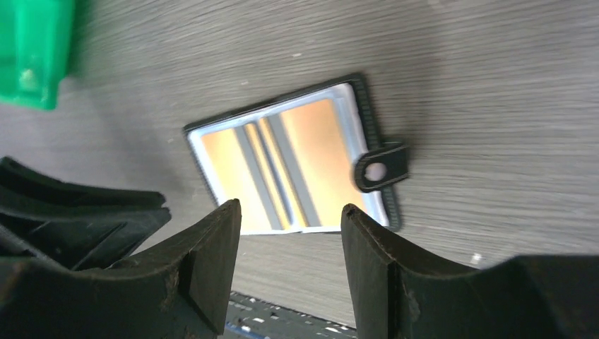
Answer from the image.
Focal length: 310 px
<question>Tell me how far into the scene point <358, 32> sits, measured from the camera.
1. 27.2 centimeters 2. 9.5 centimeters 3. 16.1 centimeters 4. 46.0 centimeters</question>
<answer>3</answer>
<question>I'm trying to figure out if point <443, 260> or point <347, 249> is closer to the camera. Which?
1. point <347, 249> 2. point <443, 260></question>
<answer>2</answer>
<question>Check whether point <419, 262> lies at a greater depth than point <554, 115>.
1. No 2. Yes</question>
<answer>1</answer>
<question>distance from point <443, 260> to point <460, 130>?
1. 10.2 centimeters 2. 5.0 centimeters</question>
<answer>1</answer>
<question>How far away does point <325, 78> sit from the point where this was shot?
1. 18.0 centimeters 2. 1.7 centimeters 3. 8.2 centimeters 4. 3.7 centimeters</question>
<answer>1</answer>
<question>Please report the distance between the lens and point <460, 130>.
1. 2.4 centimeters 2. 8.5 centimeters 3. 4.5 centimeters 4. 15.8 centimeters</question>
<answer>4</answer>
